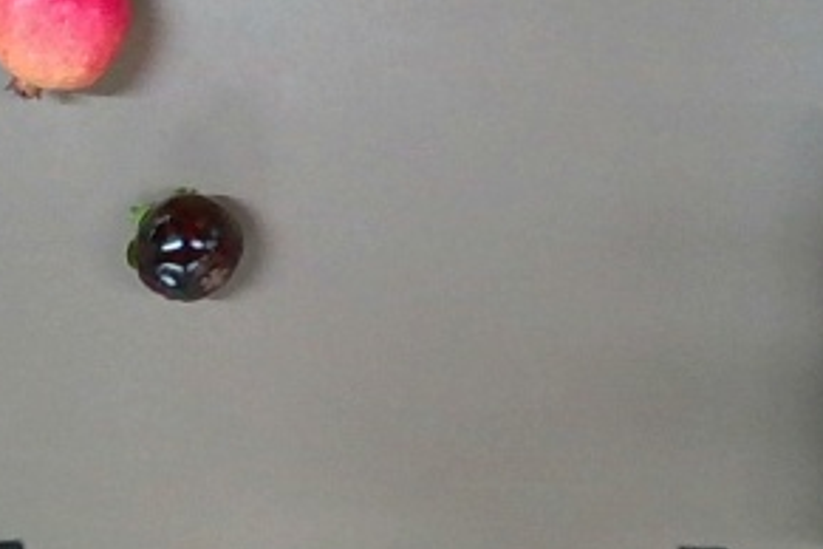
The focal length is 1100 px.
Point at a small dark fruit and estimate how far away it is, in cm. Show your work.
Location: (188, 241)
Edges: (168, 299), (202, 197)
Span in pixels = √((202 − 168)² + (299 − 197)²) = 108 px
True span ≈ 5.9 cm
Distance from the camera = focal length × true span ÷ span in pixels = 1100 × 5.9 ÷ 108 = 60.1 cm
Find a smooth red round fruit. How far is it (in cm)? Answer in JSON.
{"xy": [60, 9], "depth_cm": 57.2}
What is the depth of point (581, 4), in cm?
61.4
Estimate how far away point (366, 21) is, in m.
0.626
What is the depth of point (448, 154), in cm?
63.1
